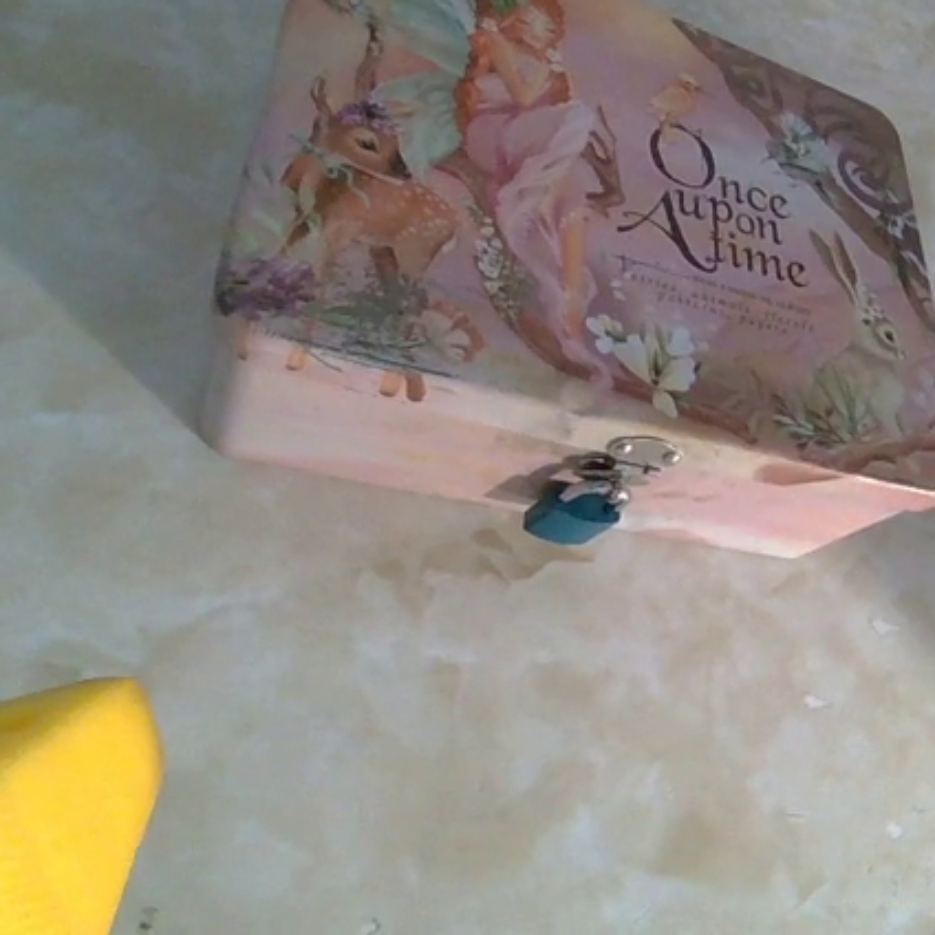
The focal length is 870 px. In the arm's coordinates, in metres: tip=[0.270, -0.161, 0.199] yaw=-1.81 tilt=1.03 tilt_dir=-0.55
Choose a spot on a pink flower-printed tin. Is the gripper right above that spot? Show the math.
Pink flower-printed tin: pixel (547, 223)
Going straight down, the gripper lands at: (281, 824)
Offset right in the image ≈ 0.035 m
Offset up in the image ≈ 0.160 m
Image right, in the arm's axes = (cos(yaw), sin(yaw)) = (cos(-1.81), sin(-1.81)) = (-0.237, -0.972)
Image up, in the arm's axes = (-sin(yaw), cos(yaw)) = (0.972, -0.237)
Move = offset right * image right + offset up * image up = 0.035 * (-0.237, -0.972) + 0.160 * (0.972, -0.237) = (0.147, -0.072) m
Goal = tip + move = (0.270, -0.161) + (0.147, -0.072) = (0.417, -0.233) m
Distance to move = sqrt(0.147^2 + (-0.072)^2) = 0.164 m
Lined up (within 0.02 m)? 0.164 >= 0.02, so no
